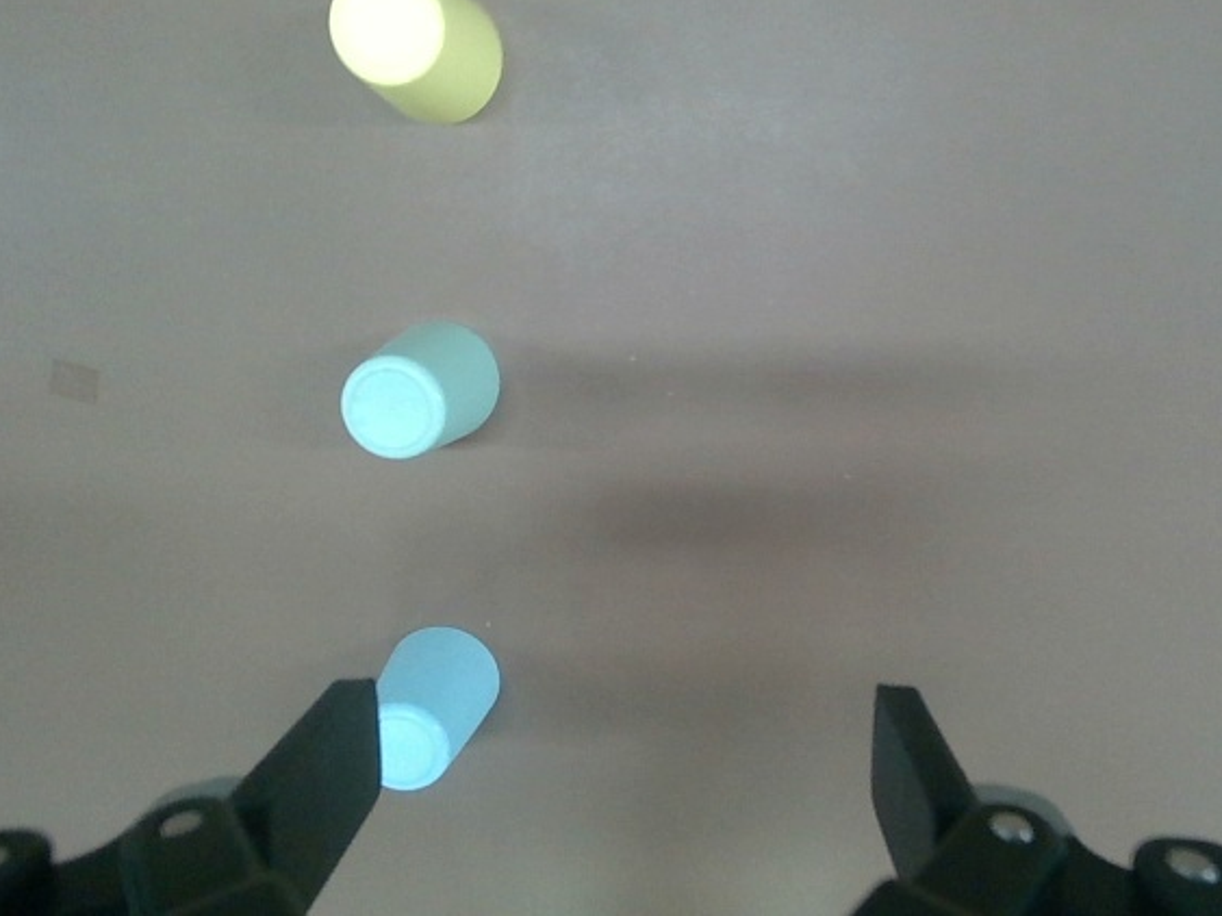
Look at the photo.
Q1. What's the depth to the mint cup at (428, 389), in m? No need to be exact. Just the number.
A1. 0.44

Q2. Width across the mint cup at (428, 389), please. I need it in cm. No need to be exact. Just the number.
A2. 6

